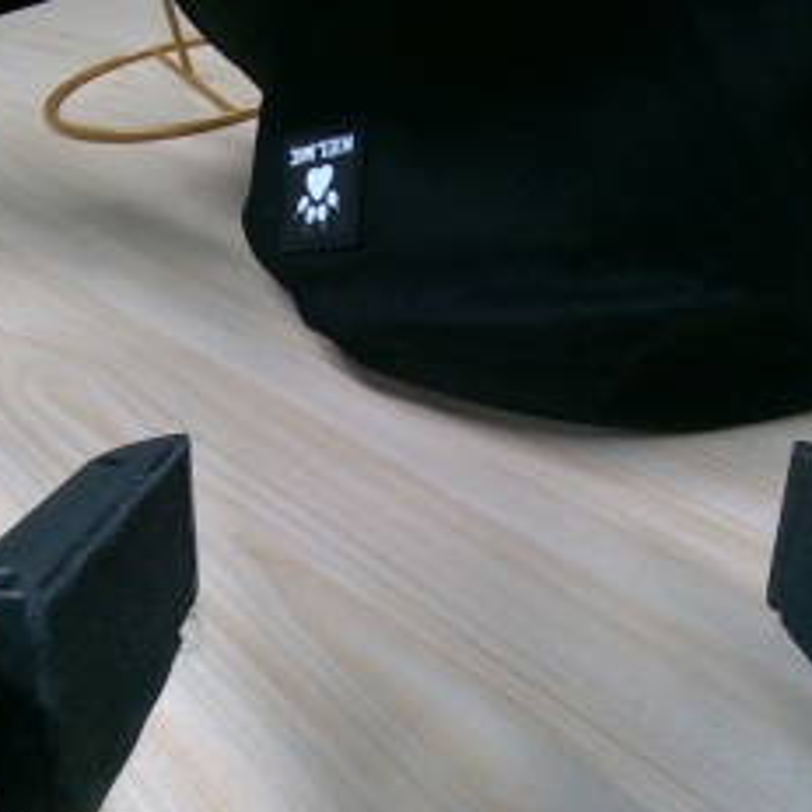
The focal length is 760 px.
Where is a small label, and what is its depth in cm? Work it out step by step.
Position in the image: (323, 152)
Edge pixels: (323, 131), (323, 246)
Apparent span = 246 − 131 = 115 px
Physical span ≈ 2.8 cm
Distance = focal length × physical span / apparent span = 760 × 2.8 / 115 = 18.5 cm
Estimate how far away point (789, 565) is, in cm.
9.5
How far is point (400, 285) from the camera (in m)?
0.18
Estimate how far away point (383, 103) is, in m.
0.17
